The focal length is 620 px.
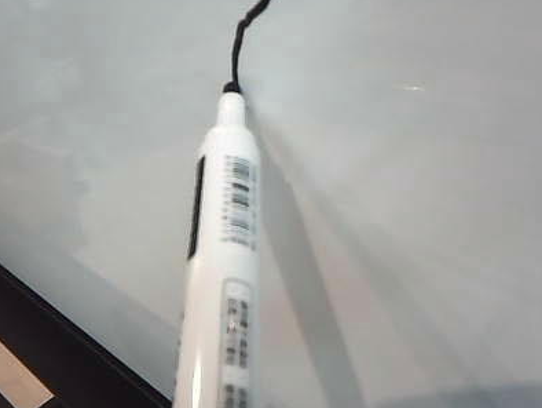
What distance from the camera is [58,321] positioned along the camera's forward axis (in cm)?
42.2

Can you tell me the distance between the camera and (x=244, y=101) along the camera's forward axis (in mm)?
175

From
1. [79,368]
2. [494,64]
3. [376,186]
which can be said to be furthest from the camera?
[79,368]

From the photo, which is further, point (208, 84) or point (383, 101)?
point (208, 84)

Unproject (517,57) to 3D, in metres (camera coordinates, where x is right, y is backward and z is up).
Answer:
(0.044, -0.113, 0.026)

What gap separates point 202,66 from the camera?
0.599 ft

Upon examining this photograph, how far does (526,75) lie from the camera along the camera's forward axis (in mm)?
113

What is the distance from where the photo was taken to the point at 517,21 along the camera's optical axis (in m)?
0.110

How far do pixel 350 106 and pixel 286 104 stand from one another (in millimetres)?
22

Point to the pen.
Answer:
(223, 269)

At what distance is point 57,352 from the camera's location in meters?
0.400

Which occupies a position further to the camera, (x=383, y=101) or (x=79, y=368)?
(x=79, y=368)

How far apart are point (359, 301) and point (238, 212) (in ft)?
0.201

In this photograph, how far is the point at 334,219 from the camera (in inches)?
6.71

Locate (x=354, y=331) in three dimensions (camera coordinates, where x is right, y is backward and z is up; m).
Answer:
(0.025, -0.188, -0.038)

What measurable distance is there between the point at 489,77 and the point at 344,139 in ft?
0.140

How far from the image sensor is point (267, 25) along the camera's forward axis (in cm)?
15.5

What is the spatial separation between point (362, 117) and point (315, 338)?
88 millimetres
